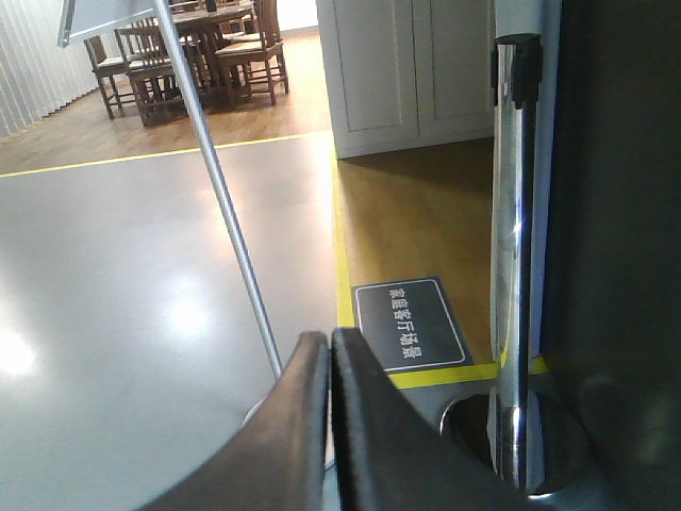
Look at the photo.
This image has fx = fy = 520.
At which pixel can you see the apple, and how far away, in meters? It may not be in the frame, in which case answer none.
none
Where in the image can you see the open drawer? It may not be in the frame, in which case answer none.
none
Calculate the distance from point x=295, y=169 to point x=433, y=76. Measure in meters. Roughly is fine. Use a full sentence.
Point x=295, y=169 and point x=433, y=76 are 0.9 metres apart.
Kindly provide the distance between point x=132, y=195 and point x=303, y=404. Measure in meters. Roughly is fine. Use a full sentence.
The direct distance between point x=132, y=195 and point x=303, y=404 works out to 3.1 metres.
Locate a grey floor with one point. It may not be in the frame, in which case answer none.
x=128, y=298
